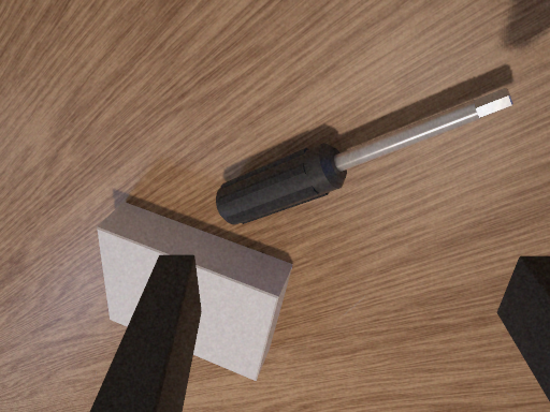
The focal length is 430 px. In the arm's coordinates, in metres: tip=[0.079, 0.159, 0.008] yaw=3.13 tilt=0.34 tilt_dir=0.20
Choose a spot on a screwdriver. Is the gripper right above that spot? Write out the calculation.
Screwdriver: at (331, 165)
Spot straight below the gripper: (398, 110)
Gap right in the image: about -0.021 m
Gap up in the image: about -0.019 m
Image right, in the arm's axes = (cos(yaw), sin(yaw)) = (cos(3.13), sin(3.13)) = (-1.000, 0.012)
Image up, in the arm's axes = (-sin(yaw), cos(yaw)) = (-0.012, -1.000)
Move = gap right * image right + gap up * image up = -0.021 * (-1.000, 0.012) + (-0.019) * (-0.012, -1.000) = (0.021, 0.019) m
Goal = tip + move = (0.079, 0.159) + (0.021, 0.019) = (0.100, 0.178) m
Distance to move = sqrt(0.021^2 + 0.019^2) = 0.028 m
Lined up (within 0.02 m)? 0.028 >= 0.02, so no
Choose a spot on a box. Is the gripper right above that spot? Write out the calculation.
Box: at (223, 281)
Spot straight below the gripper: (398, 110)
Gap right in the image: about -0.067 m
Gap up in the image: about -0.090 m
Image right, in the arm's axes = (cos(yaw), sin(yaw)) = (cos(3.13), sin(3.13)) = (-1.000, 0.012)
Image up, in the arm's axes = (-sin(yaw), cos(yaw)) = (-0.012, -1.000)
Move = gap right * image right + gap up * image up = -0.067 * (-1.000, 0.012) + (-0.090) * (-0.012, -1.000) = (0.068, 0.089) m
Goal = tip + move = (0.079, 0.159) + (0.068, 0.089) = (0.147, 0.248) m
Distance to move = sqrt(0.068^2 + 0.089^2) = 0.112 m
Lined up (within 0.02 m)? 0.112 >= 0.02, so no
